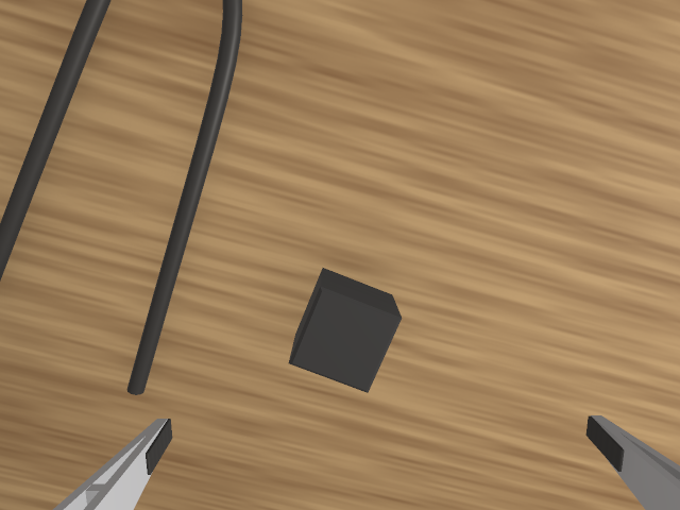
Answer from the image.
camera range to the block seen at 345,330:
160 mm
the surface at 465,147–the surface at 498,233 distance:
37 mm
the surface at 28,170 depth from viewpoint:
172 mm
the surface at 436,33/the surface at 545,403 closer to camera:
The surface at 436,33
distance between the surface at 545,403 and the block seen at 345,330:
103 mm
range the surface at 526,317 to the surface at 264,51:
147 mm
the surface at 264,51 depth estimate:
170 mm
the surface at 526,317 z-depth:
192 mm
